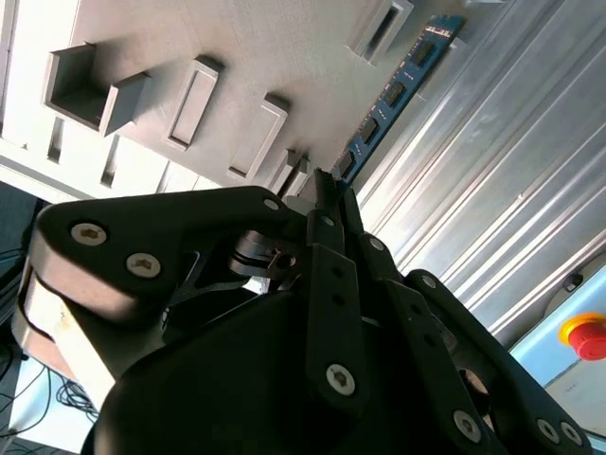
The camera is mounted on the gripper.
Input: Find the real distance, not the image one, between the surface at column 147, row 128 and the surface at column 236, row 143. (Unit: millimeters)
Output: 61
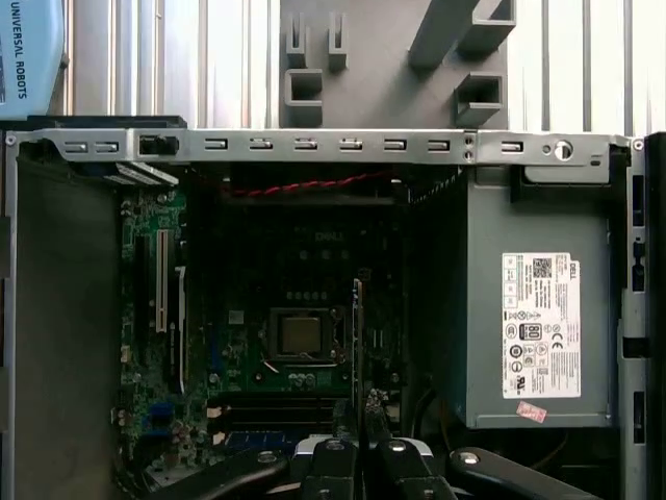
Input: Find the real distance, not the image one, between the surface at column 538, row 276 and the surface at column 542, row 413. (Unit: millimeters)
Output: 73
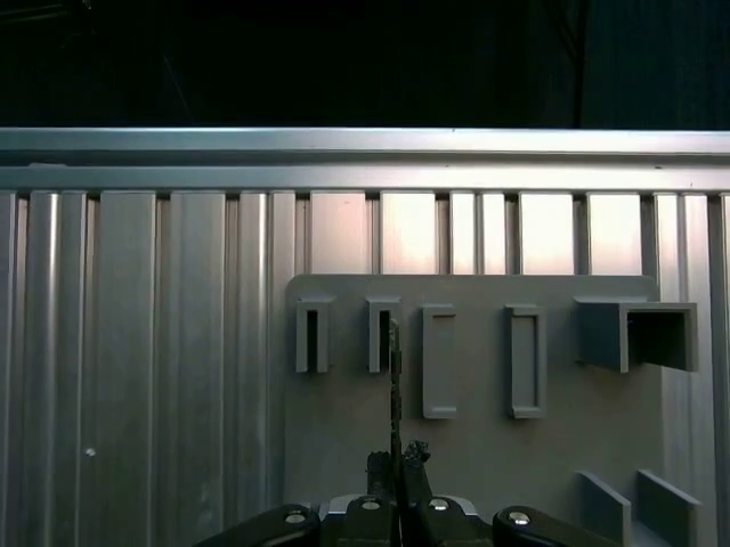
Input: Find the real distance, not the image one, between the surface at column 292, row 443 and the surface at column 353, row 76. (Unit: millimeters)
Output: 988
